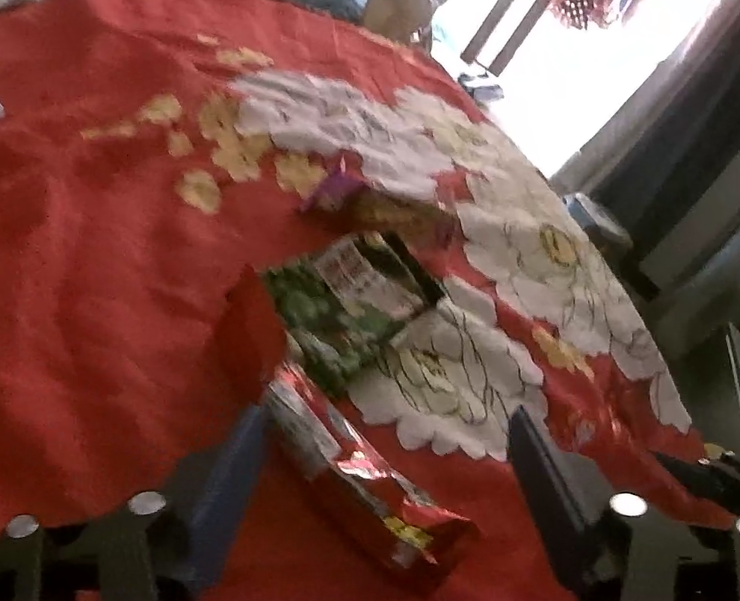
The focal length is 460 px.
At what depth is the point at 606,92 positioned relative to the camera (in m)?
2.173

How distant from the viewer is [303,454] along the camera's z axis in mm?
121

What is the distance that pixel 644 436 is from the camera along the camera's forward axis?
0.221 meters

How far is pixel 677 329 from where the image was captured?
160.1cm

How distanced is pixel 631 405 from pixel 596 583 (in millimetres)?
214

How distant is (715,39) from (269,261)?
2069 millimetres

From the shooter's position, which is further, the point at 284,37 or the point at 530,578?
the point at 284,37

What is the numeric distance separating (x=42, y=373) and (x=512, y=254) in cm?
25.7

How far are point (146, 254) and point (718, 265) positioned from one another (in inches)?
76.79

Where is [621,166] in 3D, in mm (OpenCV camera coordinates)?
(1084, -582, 1717)

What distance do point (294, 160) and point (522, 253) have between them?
154 mm

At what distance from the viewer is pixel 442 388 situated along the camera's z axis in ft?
0.582

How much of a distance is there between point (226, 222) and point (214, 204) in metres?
0.011

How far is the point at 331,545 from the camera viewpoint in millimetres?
114

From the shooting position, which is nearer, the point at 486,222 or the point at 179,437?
the point at 179,437

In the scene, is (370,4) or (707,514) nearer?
(707,514)

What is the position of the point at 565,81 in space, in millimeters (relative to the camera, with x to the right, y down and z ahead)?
(1170, -1330, 2375)

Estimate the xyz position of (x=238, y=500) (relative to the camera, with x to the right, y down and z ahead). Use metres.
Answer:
(-0.028, 0.042, 0.088)

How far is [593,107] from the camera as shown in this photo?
2.224m

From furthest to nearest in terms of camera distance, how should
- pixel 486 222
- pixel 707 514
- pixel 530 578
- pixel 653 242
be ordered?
pixel 653 242
pixel 486 222
pixel 707 514
pixel 530 578

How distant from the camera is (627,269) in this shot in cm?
191.5

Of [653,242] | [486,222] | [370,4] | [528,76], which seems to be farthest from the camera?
[528,76]

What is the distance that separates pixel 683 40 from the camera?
52.73 inches
